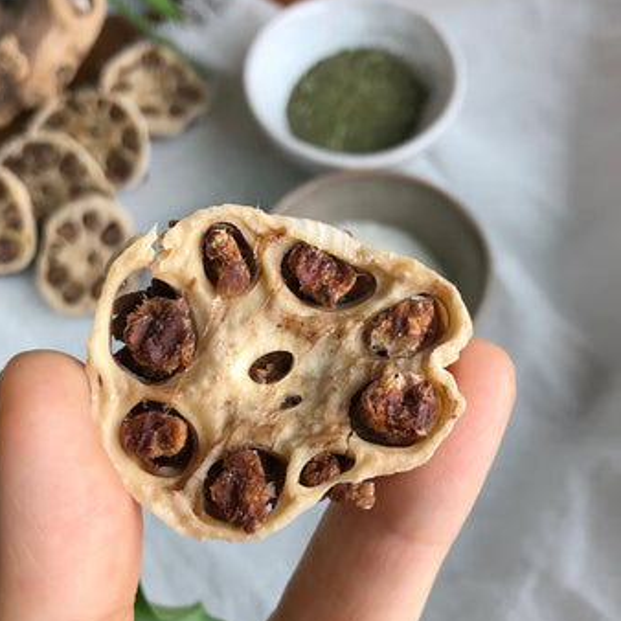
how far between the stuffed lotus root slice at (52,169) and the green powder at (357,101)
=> Around 4.7 in
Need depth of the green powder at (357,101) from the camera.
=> Around 21.7 in
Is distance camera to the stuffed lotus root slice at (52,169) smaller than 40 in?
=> Yes
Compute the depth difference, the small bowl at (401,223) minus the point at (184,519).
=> Around 6.5 in
